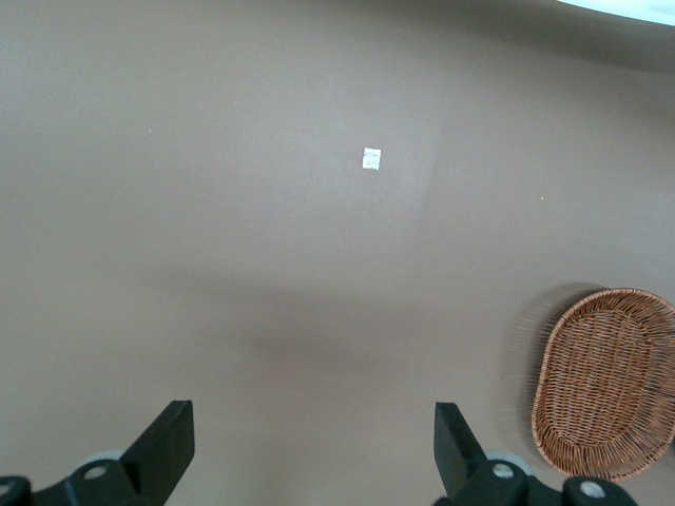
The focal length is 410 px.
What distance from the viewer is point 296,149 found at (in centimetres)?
58.1

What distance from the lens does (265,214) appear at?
0.594 meters

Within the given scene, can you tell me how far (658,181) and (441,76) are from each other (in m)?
0.360

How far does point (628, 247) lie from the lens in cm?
61.3

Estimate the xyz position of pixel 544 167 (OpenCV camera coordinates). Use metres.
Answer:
(0.298, -0.133, 0.594)

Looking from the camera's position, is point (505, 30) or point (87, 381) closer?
point (505, 30)

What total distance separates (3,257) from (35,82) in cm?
24.7

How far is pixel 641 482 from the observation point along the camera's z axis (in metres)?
0.651

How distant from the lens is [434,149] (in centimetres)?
58.7

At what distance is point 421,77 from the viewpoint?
57.2 centimetres

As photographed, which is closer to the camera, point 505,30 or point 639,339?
point 505,30

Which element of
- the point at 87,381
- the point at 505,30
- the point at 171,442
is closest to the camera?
the point at 171,442

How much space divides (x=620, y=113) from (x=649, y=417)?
0.462 meters

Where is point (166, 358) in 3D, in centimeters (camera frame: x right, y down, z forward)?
(-26.4, 15.2, 61.7)

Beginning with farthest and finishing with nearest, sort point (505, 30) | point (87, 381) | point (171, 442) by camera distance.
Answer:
point (87, 381) > point (505, 30) > point (171, 442)

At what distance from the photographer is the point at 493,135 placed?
23.08 inches

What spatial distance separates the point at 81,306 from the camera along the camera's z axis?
1.985 ft

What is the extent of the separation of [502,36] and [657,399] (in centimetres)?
59.0

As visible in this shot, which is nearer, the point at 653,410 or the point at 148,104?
the point at 148,104

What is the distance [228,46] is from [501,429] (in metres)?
0.701

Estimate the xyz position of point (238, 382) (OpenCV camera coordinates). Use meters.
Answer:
(-0.156, 0.190, 0.626)

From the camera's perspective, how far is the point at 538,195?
0.599m

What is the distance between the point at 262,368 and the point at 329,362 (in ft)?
0.339
